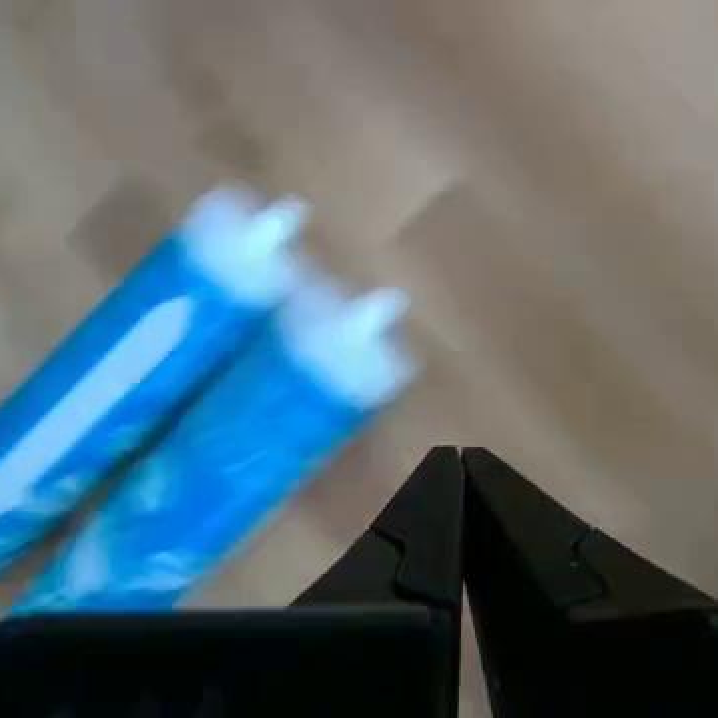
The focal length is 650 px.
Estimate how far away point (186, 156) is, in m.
0.267
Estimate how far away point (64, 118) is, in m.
0.278
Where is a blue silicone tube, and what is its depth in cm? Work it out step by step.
Position in the image: (198, 296)
Edge pixels: (38, 370), (122, 454)
Span in the image = sqrt((122 - 38)^2 + (454 - 370)^2) = 119 px
Actual span ≈ 4.3 cm
Distance from the camera = focal length * actual span / span in the image = 650 * 4.3 / 119 = 23.5 cm
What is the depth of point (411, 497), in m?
0.084
